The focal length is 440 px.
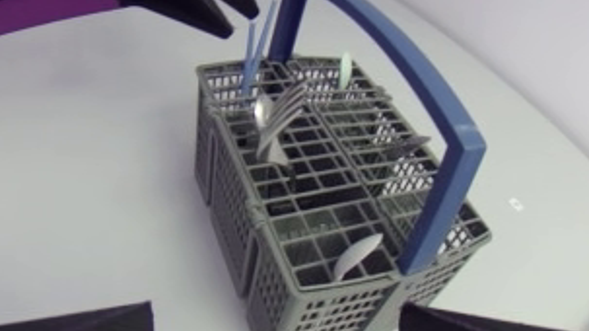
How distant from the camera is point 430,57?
0.736 m

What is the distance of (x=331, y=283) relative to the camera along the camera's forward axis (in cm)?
22.6

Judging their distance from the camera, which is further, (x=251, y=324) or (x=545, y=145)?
(x=545, y=145)

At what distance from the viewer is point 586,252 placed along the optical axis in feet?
1.513

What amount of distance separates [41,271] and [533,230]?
0.517m

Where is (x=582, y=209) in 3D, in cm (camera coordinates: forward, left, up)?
(52.0, -40.1, -5.3)

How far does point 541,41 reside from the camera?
668 millimetres

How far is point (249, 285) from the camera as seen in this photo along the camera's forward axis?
0.320 metres

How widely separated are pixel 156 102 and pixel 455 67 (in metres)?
0.510

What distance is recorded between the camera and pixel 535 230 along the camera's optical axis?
0.468 metres

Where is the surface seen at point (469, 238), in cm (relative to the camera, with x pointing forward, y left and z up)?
(26.7, -11.3, -4.6)

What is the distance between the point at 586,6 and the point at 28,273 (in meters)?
0.822

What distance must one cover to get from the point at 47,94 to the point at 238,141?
0.331 m

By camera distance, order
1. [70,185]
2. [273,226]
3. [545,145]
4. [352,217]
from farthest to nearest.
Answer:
1. [545,145]
2. [70,185]
3. [352,217]
4. [273,226]

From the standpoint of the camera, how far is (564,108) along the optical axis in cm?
66.1

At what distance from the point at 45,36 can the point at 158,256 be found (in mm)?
444

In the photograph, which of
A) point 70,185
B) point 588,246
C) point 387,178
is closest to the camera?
point 387,178

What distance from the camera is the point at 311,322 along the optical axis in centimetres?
25.3

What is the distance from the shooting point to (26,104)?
0.459 meters

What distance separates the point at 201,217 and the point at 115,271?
0.307 ft

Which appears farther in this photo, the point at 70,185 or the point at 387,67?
the point at 387,67

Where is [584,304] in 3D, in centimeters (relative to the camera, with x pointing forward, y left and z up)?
(40.0, -32.6, -14.8)

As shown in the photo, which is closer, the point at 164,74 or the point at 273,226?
the point at 273,226
